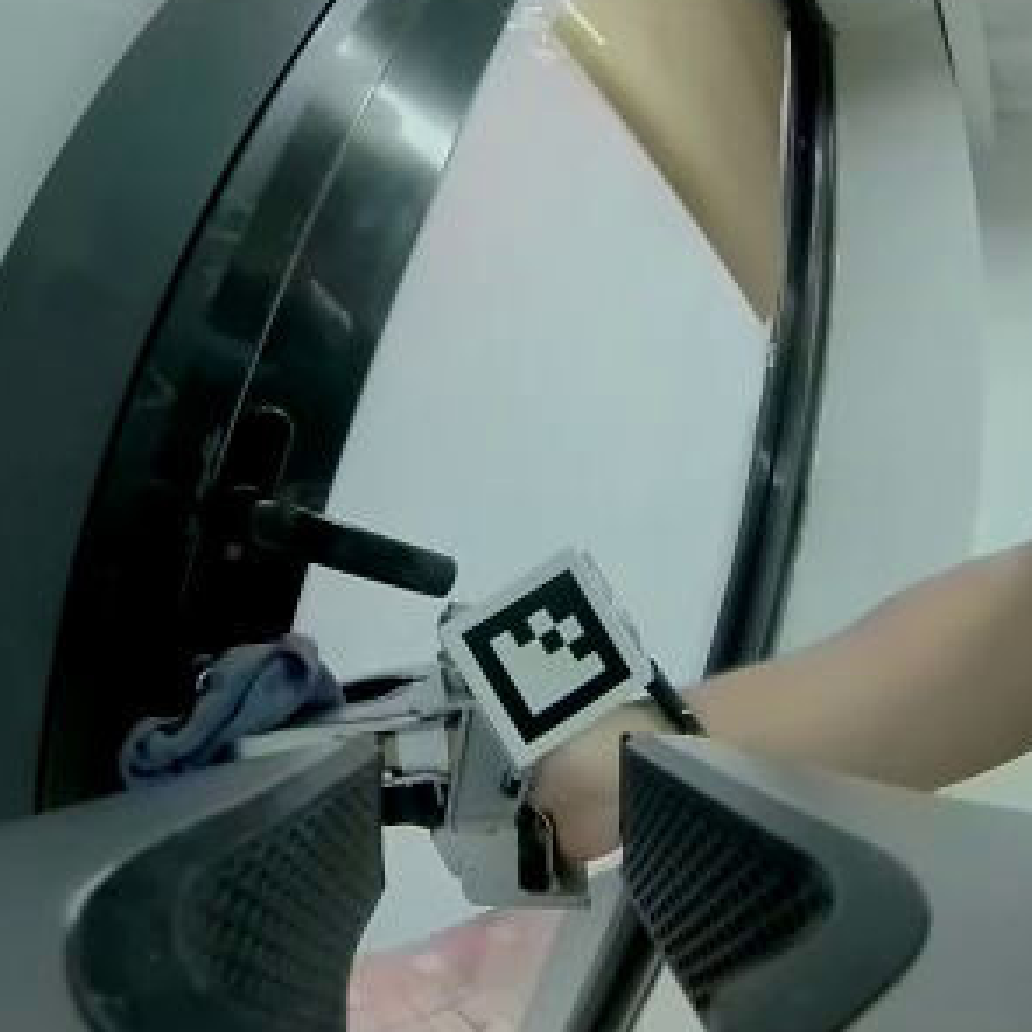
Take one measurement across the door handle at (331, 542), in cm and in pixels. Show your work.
Real span ≈ 11.6 cm
Edges: (245, 519), (454, 576)
Span in pixels = sqrt((454 - 245)^2 + (576 - 519)^2) = 217 px
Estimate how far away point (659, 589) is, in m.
0.613
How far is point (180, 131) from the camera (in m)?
0.171
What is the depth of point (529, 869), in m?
0.215
